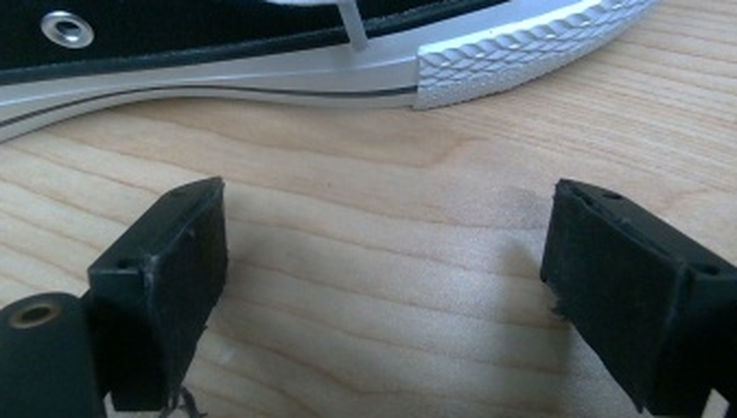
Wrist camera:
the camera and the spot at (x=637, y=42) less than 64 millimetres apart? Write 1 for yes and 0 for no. 0
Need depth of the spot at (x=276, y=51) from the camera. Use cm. 10 centimetres
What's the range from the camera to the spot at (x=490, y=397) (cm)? 10 centimetres
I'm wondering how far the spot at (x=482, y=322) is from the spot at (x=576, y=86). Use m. 0.07 metres
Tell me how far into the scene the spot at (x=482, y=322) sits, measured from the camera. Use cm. 10 centimetres
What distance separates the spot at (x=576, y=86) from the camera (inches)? 5 inches
